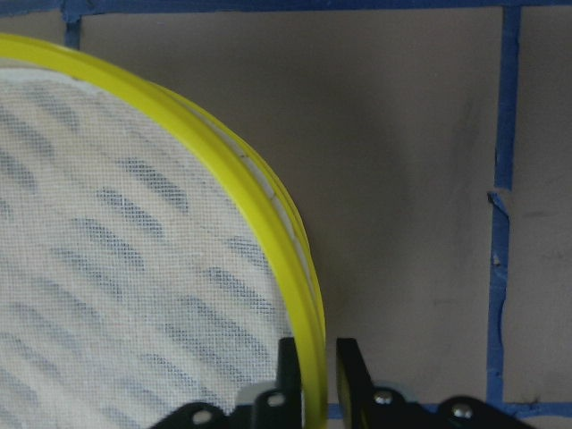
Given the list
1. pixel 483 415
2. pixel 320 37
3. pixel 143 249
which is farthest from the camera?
pixel 320 37

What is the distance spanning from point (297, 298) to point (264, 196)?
31 millimetres

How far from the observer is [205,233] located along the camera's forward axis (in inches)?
5.79

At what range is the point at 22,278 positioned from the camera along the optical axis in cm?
15.5

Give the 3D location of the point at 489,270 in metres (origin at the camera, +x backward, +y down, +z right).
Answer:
(-0.241, 0.032, 0.117)

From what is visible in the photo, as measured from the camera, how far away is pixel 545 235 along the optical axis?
0.778 ft

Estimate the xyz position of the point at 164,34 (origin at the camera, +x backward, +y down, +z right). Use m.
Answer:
(-0.230, -0.100, -0.068)

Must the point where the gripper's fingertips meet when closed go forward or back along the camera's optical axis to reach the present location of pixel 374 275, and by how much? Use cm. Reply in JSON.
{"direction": "forward", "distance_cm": 8.3}

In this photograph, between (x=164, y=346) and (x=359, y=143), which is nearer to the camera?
(x=164, y=346)

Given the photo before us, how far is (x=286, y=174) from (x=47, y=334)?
0.455 ft

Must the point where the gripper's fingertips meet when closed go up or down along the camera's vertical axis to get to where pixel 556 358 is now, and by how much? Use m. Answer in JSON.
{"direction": "down", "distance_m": 0.028}

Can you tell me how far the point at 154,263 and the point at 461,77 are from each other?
18.8 cm

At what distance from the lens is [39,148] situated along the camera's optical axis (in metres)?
0.147

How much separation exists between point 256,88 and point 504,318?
0.643 feet

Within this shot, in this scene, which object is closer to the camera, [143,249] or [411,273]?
[143,249]

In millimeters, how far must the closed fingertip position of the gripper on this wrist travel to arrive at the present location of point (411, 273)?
104

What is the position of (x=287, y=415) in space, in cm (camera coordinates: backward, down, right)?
(-10.7, 5.2, 0.0)

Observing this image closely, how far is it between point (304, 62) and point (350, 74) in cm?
2.7

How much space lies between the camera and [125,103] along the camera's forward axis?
139 millimetres

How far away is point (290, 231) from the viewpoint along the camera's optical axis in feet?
0.403

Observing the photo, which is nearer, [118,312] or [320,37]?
[118,312]

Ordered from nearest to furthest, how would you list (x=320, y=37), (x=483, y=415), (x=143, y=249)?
(x=483, y=415)
(x=143, y=249)
(x=320, y=37)

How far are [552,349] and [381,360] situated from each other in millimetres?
102

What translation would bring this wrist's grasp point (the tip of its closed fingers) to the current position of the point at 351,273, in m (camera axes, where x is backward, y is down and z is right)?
(-0.083, -0.023, 0.025)

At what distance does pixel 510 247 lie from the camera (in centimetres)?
23.9

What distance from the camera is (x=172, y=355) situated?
0.513ft

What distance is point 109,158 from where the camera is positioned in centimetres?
14.5
